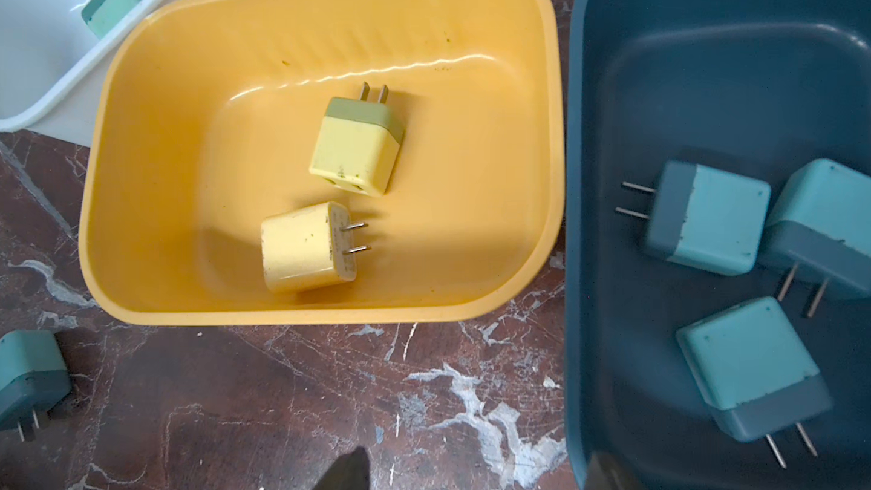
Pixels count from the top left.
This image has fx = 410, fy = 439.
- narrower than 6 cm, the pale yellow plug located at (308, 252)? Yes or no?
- yes
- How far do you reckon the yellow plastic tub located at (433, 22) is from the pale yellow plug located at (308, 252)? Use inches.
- The distance of the yellow plastic tub located at (433, 22) from the pale yellow plug located at (308, 252) is about 5.4 in.
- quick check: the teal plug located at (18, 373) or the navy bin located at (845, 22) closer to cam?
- Of the teal plug located at (18, 373) and the navy bin located at (845, 22), the camera is closer to the navy bin.
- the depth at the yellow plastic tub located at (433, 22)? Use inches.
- From the viewpoint of this photo, the yellow plastic tub located at (433, 22) is 9.0 in away.
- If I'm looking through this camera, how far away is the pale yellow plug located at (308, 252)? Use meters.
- From where the picture was taken, the pale yellow plug located at (308, 252) is about 0.220 m away.
